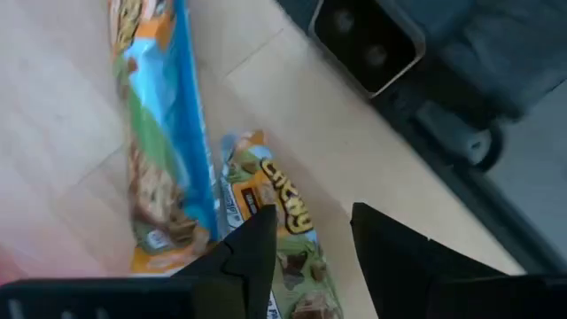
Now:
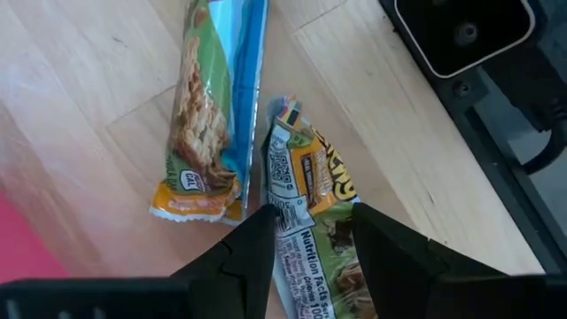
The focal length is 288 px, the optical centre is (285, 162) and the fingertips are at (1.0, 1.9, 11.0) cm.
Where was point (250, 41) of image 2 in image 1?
[185, 91]
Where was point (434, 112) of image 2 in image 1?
[377, 128]
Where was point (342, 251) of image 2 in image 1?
[294, 286]
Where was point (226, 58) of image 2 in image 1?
[157, 122]
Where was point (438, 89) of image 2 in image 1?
[376, 105]
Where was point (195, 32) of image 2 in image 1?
[126, 104]
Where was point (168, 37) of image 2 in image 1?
[109, 110]
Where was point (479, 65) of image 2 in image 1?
[399, 80]
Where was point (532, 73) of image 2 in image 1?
[446, 82]
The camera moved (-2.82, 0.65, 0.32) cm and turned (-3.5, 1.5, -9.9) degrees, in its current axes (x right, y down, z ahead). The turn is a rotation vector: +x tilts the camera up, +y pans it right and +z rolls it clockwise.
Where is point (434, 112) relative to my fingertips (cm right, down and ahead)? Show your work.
Same point in image 1: (377, 128)
Lens distortion: small
Without the rotation = (377, 128) rotated by (3.5, -1.5, 9.9) degrees = (375, 126)
Disparity in x = 375 − 434 = -59 px
Pixels from centre = 375 − 285 = 90 px
Depth = (focal length × move right − pixels from centre × move ahead) / disparity = (288 × (-2.82) − 90 × 0.32) / (-59) = (-812.16 − 28.8) / (-59) = -840.96 / (-59) = 14.3 cm
Right of the camera = (x − centre x) × depth / focal length = (434 − 285) × 14.3 / 288 = 7.4 cm
Down from the camera = (y − centre y) × depth / focal length = (112 − 162) × 14.3 / 288 = -2.5 cm
From the fingertips = (right, down, depth) − fingertips = (7.4, -2.5, 14.3) − (1.0, 1.9, 11.0) = (6.4, -4.4, 3.3) cm
Would closing now pinch that exact spot? no
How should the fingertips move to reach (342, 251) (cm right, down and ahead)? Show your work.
Same point in image 1: (294, 286)
Lens distortion: small
Without the rotation = (294, 286) rotated by (3.5, -1.5, 9.9) degrees = (267, 265)
Disparity in x = 267 − 342 = -75 px
Pixels from centre = 267 − 285 = -18 px
Depth = (focal length × move right − pixels from centre × move ahead) / disparity = (288 × (-2.82) − (-18) × 0.32) / (-75) = (-812.16 − (-5.76)) / (-75) = -806.4 / (-75) = 10.8 cm
Right of the camera = (x − centre x) × depth / focal length = (342 − 285) × 10.8 / 288 = 2.1 cm
Down from the camera = (y − centre y) × depth / focal length = (251 − 162) × 10.8 / 288 = 3.3 cm
From the fingertips = (right, down, depth) − fingertips = (2.1, 3.3, 10.8) − (1.0, 1.9, 11.0) = (1.1, 1.4, -0.2) cm
Would closing now pinch that exact spot? maybe
